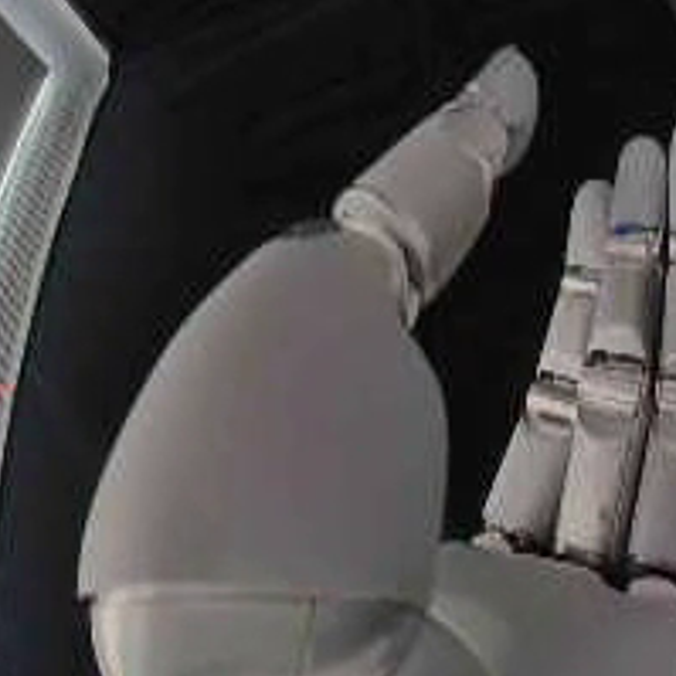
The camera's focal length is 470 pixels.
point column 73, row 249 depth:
1.430 m
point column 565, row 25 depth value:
0.853 m
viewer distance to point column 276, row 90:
1.182 m
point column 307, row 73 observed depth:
1.147 m
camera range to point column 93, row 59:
1.555 m
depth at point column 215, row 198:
1.166 m
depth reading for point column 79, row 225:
1.446 m
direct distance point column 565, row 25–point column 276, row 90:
0.755 m
